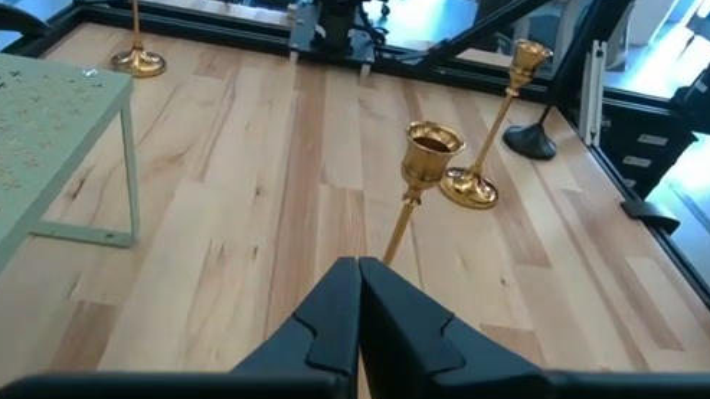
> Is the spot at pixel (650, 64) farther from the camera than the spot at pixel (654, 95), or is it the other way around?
spot at pixel (650, 64)
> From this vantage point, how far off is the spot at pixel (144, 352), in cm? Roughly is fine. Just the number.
30
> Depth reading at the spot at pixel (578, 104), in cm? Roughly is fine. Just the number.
74
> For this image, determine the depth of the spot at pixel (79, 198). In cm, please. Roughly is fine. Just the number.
40
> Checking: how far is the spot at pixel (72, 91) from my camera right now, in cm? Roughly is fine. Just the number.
27
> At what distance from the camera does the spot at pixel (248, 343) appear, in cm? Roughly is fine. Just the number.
33
